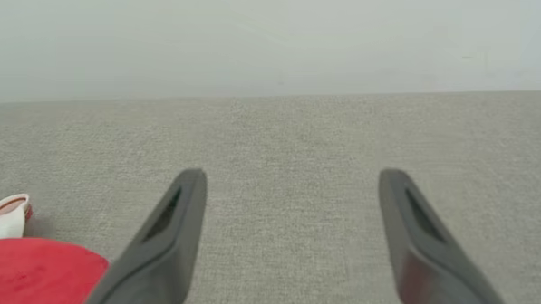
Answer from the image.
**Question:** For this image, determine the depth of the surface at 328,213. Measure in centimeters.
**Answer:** About 28.4 centimeters.

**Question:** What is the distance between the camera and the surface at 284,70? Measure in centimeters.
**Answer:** Maybe 60.2 centimeters.

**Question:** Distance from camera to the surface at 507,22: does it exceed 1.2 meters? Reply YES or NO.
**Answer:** NO

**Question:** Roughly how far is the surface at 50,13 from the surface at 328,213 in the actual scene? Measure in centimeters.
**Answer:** Straight line: 49.0 centimeters.

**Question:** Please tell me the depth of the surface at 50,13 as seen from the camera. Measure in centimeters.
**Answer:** Depth: 58.0 centimeters.

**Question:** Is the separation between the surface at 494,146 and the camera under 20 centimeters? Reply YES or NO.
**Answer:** NO

